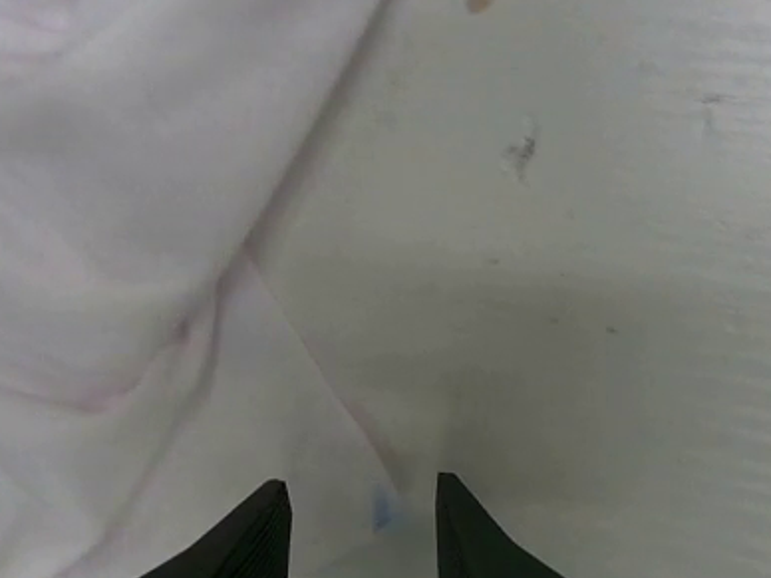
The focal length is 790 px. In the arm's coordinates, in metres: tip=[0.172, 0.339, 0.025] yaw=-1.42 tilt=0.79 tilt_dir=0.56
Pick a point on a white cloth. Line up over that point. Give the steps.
White cloth: pixel (36, 116)
Spot straight below the gripper: (376, 483)
Error right in the picture ≈ -0.075 m
Error up in the picture ≈ 0.076 m
Picture right, in the arm's axes = (cos(yaw), sin(yaw)) = (cos(-1.42), sin(-1.42)) = (0.150, -0.989)
Picture up, in the arm's axes = (-sin(yaw), cos(yaw)) = (0.989, 0.150)
Move = error right × picture right + error up × picture up = -0.075 × (0.150, -0.989) + 0.076 × (0.989, 0.150) = (0.064, 0.086) m
Target = tip + move = (0.172, 0.339) + (0.064, 0.086) = (0.236, 0.425) m
Length of the move = √(0.064² + 0.086²) = 0.107 m
Lined up before the move (within 0.02 m)? 0.107 ≥ 0.02, so no
